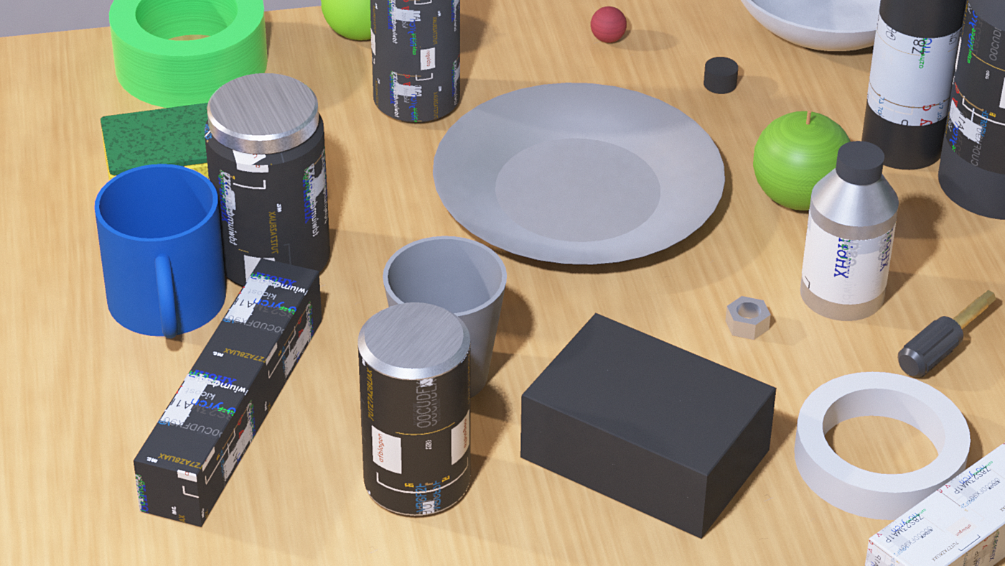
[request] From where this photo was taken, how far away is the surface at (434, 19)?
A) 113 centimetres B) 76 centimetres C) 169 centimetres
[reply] C)
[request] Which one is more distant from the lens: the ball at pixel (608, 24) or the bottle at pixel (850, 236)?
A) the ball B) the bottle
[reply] A)
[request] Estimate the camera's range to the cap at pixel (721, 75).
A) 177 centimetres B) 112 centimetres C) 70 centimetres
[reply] A)
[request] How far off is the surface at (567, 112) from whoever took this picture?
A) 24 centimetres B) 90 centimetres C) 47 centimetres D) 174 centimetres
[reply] D)
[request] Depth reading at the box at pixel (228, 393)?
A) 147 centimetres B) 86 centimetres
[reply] A)
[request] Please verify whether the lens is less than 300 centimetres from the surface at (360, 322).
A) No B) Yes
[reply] B)
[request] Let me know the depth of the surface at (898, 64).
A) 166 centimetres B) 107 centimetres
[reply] A)
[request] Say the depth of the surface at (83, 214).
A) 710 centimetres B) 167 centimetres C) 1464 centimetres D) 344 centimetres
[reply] B)
